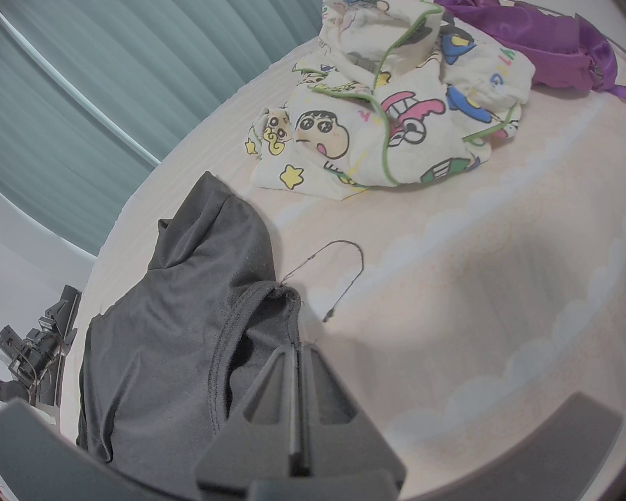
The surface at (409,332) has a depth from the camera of 8.7 cm.
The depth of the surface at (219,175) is 27.5 cm.
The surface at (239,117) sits 41.4 cm from the camera.
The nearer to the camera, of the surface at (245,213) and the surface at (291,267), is the surface at (291,267).
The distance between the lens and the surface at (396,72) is 10.8 cm.
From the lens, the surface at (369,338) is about 9.4 cm away.
